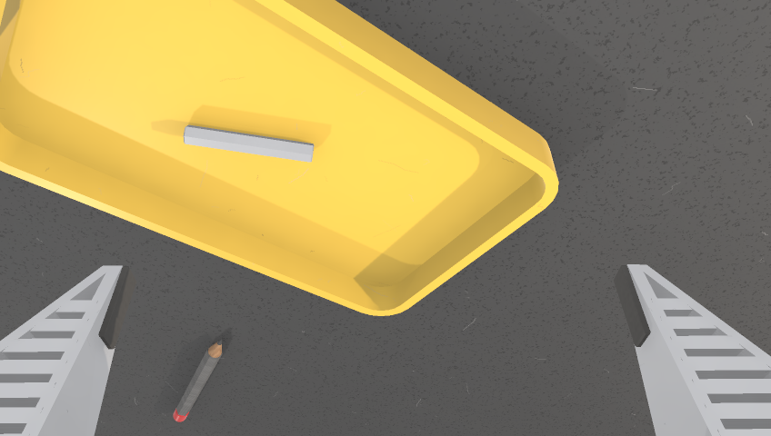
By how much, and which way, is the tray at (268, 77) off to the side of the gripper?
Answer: left by 2.9 centimeters
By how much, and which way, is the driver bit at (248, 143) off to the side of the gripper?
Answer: left by 3.7 centimeters
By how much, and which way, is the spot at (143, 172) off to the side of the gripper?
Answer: left by 7.4 centimeters
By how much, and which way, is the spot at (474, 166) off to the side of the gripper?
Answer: right by 3.0 centimeters
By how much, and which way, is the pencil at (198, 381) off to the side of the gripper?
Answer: left by 8.9 centimeters
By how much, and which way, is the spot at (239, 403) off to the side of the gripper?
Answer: left by 7.8 centimeters
